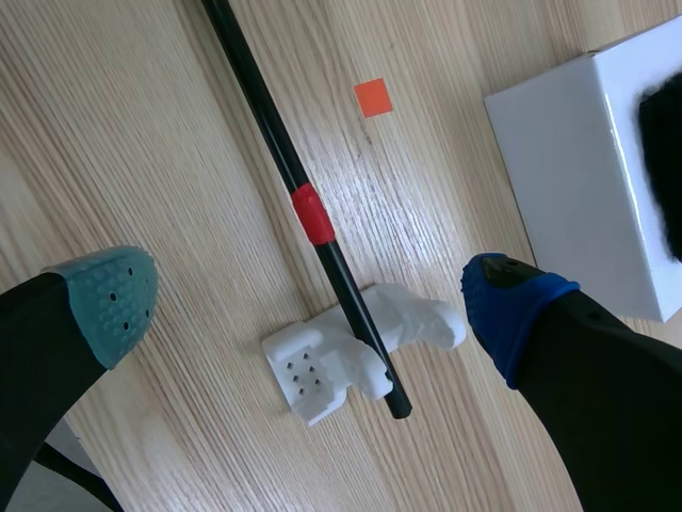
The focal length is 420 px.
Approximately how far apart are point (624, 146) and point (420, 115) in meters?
0.110

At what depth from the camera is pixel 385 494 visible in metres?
0.259

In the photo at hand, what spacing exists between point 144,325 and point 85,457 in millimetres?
127

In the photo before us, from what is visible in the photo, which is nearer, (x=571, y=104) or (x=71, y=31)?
(x=71, y=31)

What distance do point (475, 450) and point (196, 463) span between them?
0.186 meters

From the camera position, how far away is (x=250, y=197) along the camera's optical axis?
0.698 ft

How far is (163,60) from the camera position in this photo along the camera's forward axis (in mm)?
191

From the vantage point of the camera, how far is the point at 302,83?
0.220 meters

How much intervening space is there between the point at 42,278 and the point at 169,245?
11.8cm

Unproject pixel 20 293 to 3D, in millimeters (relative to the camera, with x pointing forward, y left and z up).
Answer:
(78, 62, -8)

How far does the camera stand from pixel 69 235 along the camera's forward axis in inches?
7.12

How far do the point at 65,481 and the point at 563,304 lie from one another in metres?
0.218

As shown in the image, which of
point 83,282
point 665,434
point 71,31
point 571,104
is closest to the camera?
point 665,434

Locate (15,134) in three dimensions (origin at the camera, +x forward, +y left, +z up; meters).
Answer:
(0.171, 0.138, 0.049)

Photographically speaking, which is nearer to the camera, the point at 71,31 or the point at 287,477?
the point at 71,31

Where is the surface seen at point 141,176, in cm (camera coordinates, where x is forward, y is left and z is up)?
(19.1, 9.5, 3.6)

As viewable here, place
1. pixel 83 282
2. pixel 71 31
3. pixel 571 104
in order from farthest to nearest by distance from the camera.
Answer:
pixel 571 104 > pixel 71 31 > pixel 83 282

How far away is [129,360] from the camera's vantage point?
7.64 inches

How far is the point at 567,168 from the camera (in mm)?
239

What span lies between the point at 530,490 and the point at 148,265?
33.0cm

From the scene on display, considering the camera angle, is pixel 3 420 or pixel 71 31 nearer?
pixel 3 420

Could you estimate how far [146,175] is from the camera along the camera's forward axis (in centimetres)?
19.2

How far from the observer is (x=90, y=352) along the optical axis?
92 mm
